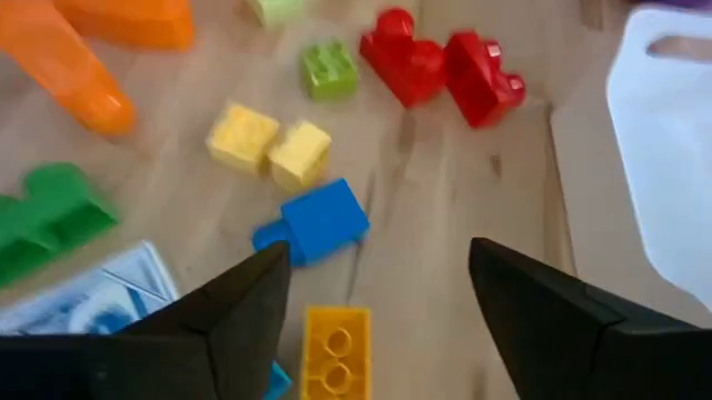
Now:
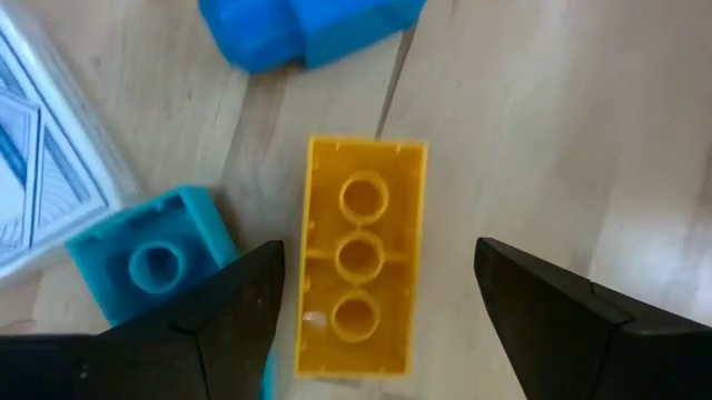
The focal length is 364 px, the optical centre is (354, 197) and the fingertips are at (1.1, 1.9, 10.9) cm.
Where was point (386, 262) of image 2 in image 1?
[353, 381]
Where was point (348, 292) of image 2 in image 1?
[331, 398]
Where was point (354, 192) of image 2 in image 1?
[334, 338]
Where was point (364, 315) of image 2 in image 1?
out of view
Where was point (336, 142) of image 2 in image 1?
[322, 311]
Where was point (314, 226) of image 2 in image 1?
[312, 360]
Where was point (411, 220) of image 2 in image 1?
[365, 354]
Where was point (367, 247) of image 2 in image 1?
[342, 371]
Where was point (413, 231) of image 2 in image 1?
[366, 361]
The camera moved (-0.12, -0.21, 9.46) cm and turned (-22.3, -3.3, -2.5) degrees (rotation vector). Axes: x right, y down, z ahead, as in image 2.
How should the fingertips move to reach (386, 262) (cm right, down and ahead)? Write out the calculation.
In image 1: (353, 381)
Lens distortion: small, but the parallax is too slight for a reliable depth
Estimated depth ≈ 10.0 cm
Right of the camera = (x - centre x) × depth / focal length = (386 - 354) × 10.0 / 364 = 0.9 cm
Down from the camera = (y - centre y) × depth / focal length = (262 - 197) × 10.0 / 364 = 1.8 cm
From the fingertips = (right, down, depth) - fingertips = (0.9, 1.8, 10.0) - (1.1, 1.9, 10.9) = (-0.2, -0.1, -0.9) cm
Between the fingers? yes
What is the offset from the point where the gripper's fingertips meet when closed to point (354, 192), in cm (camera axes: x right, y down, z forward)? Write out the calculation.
In image 1: (334, 338)
Lens distortion: small
With the camera's turn undone = (334, 338) rotated by (22.3, 3.3, 2.5) degrees = (353, 189)
Disparity in y = 189 - 192 = -3 px, too small to triangulate
Estimated depth ≈ 9.9 cm
Right of the camera = (x - centre x) × depth / focal length = (354 - 354) × 9.9 / 364 = 0.0 cm
Down from the camera = (y - centre y) × depth / focal length = (192 - 197) × 9.9 / 364 = -0.1 cm
From the fingertips = (right, down, depth) - fingertips = (0.0, -0.1, 9.9) - (1.1, 1.9, 10.9) = (-1.1, -2.0, -1.0) cm
Between the fingers? no
